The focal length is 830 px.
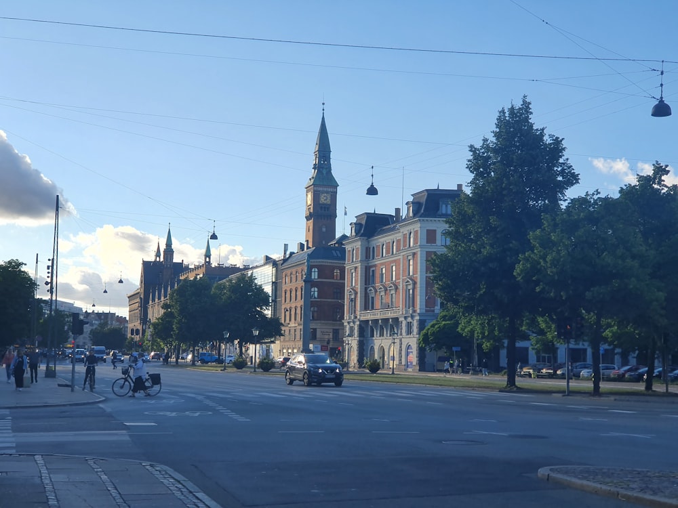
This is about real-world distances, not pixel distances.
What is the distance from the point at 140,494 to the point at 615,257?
100.0 feet

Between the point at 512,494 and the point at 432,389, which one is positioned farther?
the point at 432,389

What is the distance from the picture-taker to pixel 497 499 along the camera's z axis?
9625mm

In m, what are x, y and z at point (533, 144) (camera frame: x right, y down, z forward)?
(9.99, -5.63, 42.62)

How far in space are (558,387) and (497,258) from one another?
8609 millimetres

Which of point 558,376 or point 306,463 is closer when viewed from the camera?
point 306,463

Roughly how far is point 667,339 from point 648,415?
18.2 m

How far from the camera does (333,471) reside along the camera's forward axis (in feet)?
38.1

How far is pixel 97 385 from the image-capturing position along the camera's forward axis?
43.1 m

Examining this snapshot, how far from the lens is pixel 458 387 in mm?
43844

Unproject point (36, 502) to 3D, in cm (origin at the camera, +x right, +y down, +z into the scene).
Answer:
(-319, 263, 876)

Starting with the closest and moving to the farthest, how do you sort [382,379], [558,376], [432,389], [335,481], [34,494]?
[34,494] → [335,481] → [432,389] → [382,379] → [558,376]

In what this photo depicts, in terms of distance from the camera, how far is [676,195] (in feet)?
132

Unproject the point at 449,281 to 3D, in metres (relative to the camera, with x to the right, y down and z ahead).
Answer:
(5.69, 1.41, 42.53)

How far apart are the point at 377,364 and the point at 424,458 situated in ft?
189

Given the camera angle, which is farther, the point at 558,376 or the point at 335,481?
the point at 558,376

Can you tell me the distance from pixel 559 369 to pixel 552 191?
30638mm

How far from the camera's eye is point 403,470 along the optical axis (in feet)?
38.7

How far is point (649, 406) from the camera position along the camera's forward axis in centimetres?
3016

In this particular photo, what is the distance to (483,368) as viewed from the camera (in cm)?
7462

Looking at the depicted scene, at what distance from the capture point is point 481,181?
4338 cm

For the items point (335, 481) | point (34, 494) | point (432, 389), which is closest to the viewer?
point (34, 494)

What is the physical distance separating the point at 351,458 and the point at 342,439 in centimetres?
280
